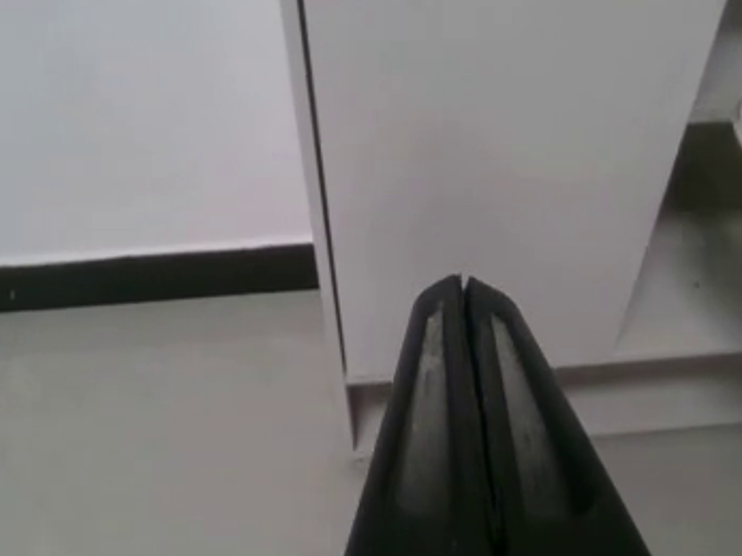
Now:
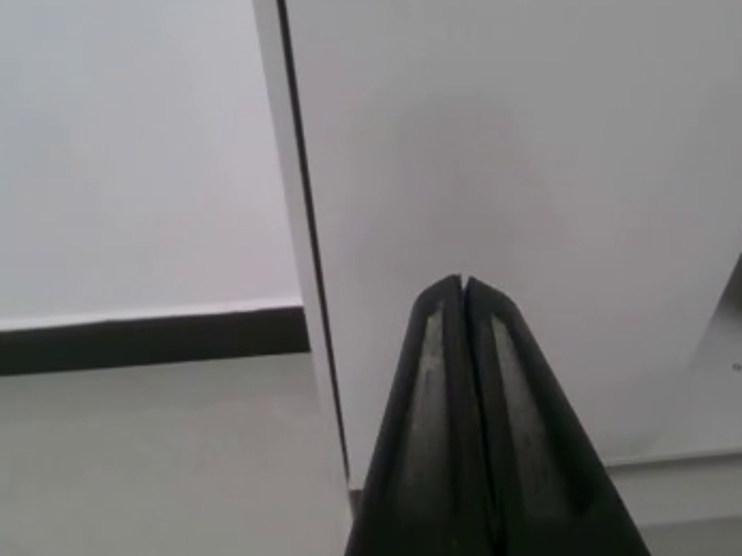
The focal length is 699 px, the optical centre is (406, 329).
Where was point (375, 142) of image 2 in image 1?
[376, 39]
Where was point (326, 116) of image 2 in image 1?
[337, 15]
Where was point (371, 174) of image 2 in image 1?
[372, 68]
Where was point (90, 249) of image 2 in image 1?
[113, 186]
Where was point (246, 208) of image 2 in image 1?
[255, 147]
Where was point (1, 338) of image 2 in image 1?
[29, 273]
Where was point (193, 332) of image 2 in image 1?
[205, 267]
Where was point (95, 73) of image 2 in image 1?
[123, 19]
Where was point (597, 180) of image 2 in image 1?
[558, 78]
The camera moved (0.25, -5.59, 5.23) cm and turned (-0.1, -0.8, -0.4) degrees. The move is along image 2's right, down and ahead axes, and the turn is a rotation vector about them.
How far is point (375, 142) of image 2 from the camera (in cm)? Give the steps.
Same point in image 1: (376, 39)
Lens distortion: small
Corrected for the turn = (376, 39) rotated by (0.1, 0.8, 0.4) degrees = (388, 38)
Disparity in y = 38 - 142 = -104 px
Pixels from centre = 38 - 329 = -291 px
Depth = (focal length * move down - pixels from centre * move ahead) / disparity = (699 * (-5.59) - (-291) * 5.23) / (-104) = (-3907.41 - (-1521.93)) / (-104) = -2385.48 / (-104) = 22.9 cm
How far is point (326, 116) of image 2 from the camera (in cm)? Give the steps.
Same point in image 1: (337, 15)
Lens distortion: small
Corrected for the turn = (337, 15) rotated by (0.1, 0.8, 0.4) degrees = (349, 13)
Disparity in y = 13 - 116 = -103 px
Pixels from centre = 13 - 329 = -316 px
Depth = (focal length * move down - pixels from centre * move ahead) / disparity = (699 * (-5.59) - (-316) * 5.23) / (-103) = (-3907.41 - (-1652.68)) / (-103) = -2254.73 / (-103) = 21.9 cm
